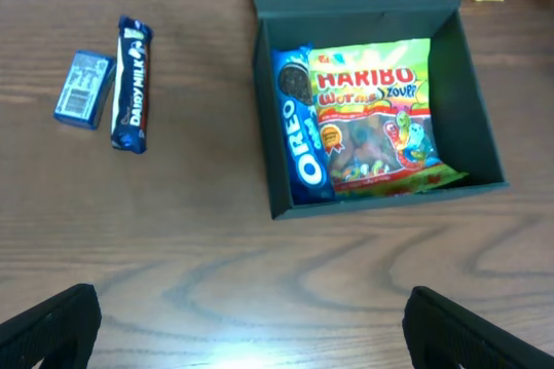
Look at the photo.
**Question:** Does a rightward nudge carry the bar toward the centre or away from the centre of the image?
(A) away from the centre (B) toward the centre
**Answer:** (B)

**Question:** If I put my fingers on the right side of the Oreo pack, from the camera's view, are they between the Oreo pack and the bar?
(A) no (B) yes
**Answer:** (A)

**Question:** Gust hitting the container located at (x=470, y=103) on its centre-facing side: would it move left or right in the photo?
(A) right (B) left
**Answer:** (A)

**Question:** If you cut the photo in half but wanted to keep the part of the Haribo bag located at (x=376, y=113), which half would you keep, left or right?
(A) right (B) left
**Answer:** (A)

